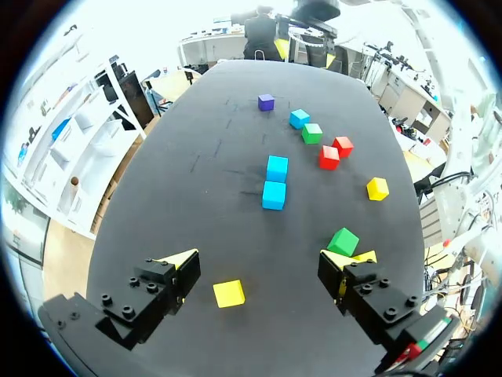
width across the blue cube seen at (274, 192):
30 mm.
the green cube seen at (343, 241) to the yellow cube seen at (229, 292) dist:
159 mm.
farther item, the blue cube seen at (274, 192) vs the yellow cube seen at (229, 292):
The blue cube.
